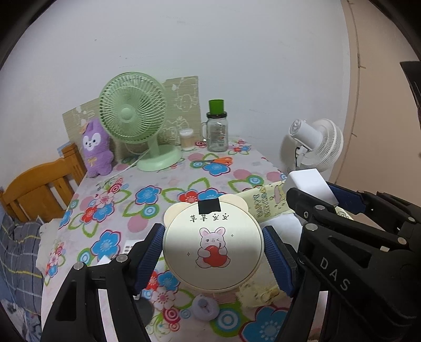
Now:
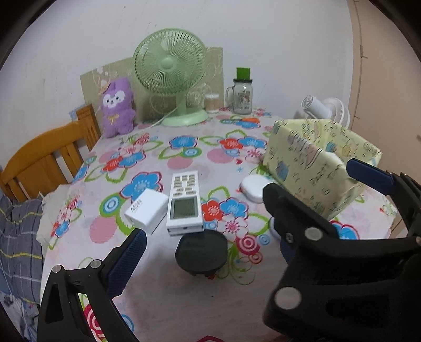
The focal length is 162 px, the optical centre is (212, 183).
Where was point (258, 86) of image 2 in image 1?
[240, 113]
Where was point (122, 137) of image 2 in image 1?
[99, 182]
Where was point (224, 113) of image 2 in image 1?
[198, 151]
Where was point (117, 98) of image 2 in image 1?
[94, 141]
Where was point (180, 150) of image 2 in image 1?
[141, 206]
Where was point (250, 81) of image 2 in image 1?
[225, 114]
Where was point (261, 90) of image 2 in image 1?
[245, 115]
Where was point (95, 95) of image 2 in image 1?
[77, 133]
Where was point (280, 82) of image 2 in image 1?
[265, 107]
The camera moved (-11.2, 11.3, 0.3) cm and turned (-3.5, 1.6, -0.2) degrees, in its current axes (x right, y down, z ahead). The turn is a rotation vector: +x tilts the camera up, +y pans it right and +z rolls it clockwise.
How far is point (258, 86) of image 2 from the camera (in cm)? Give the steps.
Same point in image 1: (240, 113)
Lens distortion: too large to triangulate
Depth by eye ≈ 64.6 cm
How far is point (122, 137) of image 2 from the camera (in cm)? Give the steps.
Same point in image 1: (99, 182)
Lens distortion: too large to triangulate
Depth by eye ≈ 47.4 cm
